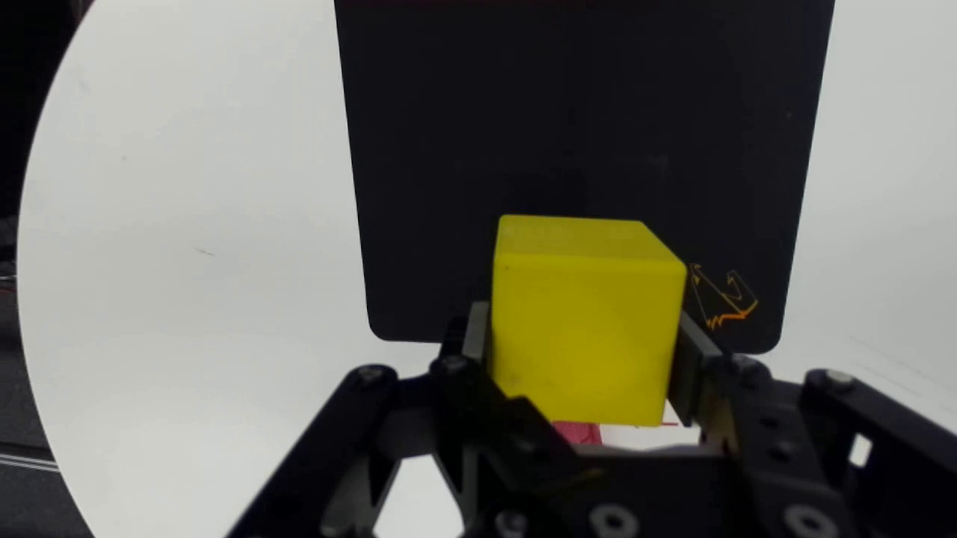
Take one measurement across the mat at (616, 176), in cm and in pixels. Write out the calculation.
Actual span ~ 37.1 cm
Edges: (354, 176), (806, 176)
Span in the image = 806 - 354 = 452 px
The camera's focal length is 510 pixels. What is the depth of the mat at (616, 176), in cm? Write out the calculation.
Depth = focal length * actual span / span in the image = 510 * 37.1 / 452 = 41.9 cm
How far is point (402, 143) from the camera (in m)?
0.44
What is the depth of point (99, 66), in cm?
46.7
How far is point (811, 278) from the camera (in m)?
0.42
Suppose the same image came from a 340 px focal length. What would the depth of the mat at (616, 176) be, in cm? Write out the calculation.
Depth = focal length * actual span / span in the image = 340 * 37.1 / 452 = 27.9 cm
